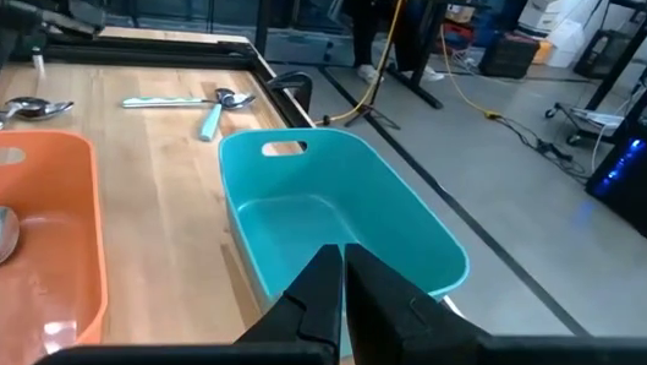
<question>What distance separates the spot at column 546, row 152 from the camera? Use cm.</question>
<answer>I'd estimate 294.9 cm.</answer>
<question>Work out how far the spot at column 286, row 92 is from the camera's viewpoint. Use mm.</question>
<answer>610 mm or so.</answer>
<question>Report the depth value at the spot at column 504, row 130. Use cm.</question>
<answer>Looks like 310.4 cm.</answer>
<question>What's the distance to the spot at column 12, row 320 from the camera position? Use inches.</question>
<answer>The depth is 9.8 in.</answer>
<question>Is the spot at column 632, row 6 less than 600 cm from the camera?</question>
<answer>yes</answer>
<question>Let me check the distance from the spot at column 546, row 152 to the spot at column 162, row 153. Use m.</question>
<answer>About 3.087 m, straight-line.</answer>
